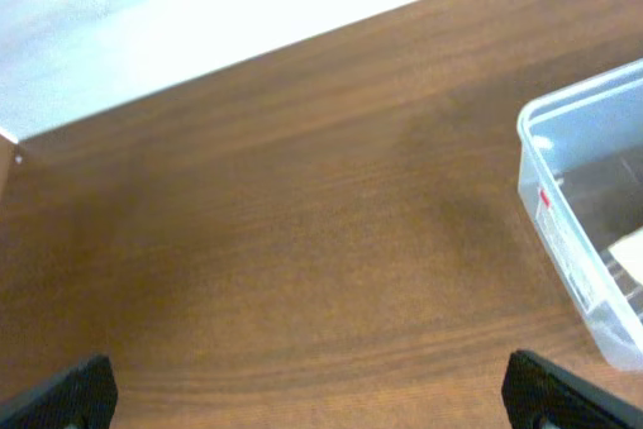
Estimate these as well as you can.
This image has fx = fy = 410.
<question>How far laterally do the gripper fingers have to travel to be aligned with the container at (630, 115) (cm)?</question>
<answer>right by 23.5</answer>
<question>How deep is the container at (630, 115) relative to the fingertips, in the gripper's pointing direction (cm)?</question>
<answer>23.6</answer>
